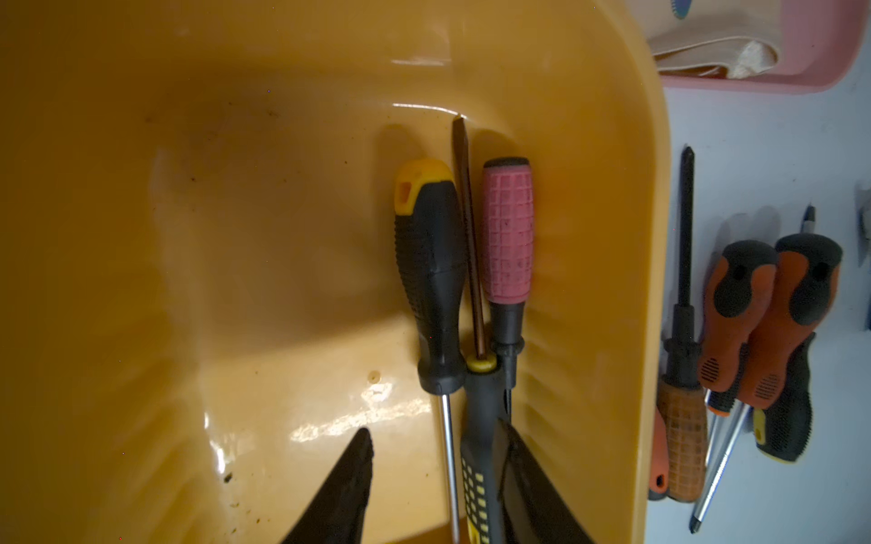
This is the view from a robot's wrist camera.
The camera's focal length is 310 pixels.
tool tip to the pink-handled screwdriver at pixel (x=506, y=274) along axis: 0.046 meters
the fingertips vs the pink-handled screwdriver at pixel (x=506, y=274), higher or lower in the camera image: Lower
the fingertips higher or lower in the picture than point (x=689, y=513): Higher
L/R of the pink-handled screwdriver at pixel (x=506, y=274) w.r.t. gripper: Right
